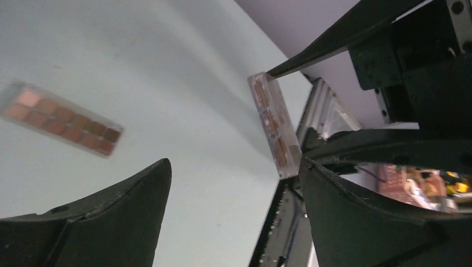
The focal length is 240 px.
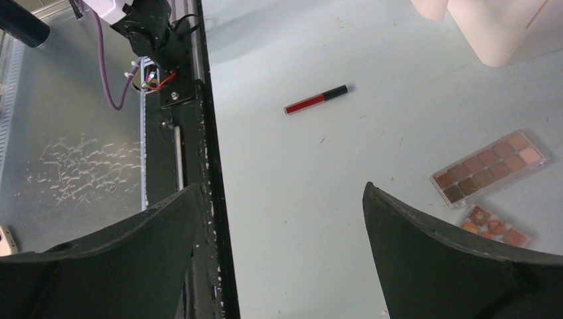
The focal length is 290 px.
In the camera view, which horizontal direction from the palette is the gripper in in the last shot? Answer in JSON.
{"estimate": "left"}

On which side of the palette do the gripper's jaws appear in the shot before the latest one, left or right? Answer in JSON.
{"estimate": "right"}

